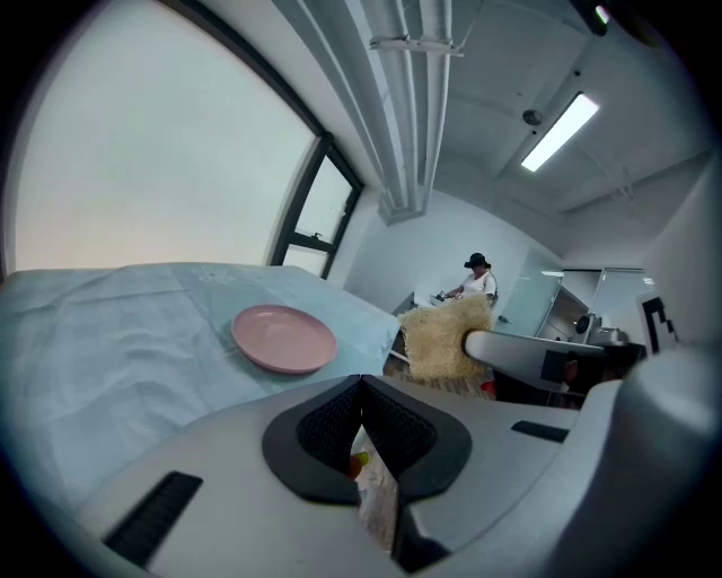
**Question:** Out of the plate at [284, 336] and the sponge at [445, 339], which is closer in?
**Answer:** sponge

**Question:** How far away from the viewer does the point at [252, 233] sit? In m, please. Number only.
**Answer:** 1.06

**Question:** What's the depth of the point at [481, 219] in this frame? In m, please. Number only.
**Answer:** 2.34

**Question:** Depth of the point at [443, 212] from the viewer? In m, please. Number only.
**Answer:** 2.51

